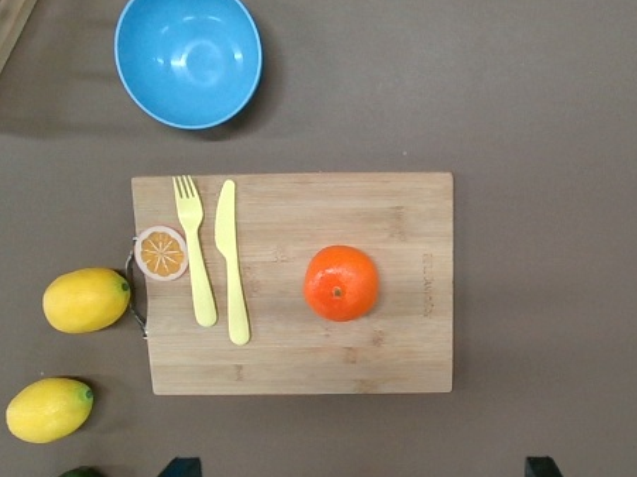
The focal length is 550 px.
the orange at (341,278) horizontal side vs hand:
left
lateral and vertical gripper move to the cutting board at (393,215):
0.00 m to the right / 0.08 m up
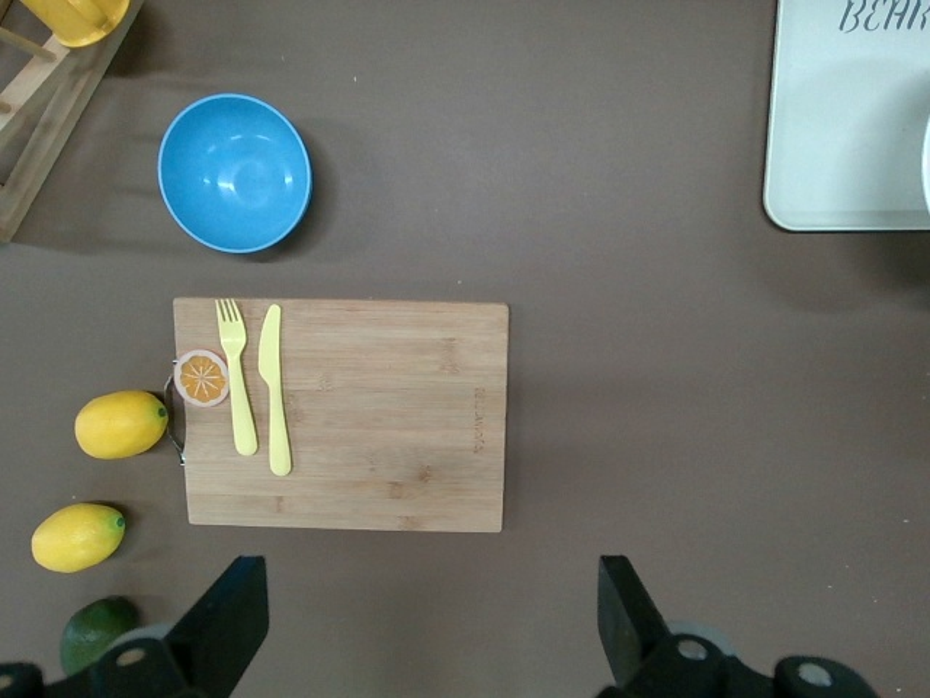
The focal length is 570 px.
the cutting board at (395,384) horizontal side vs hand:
left
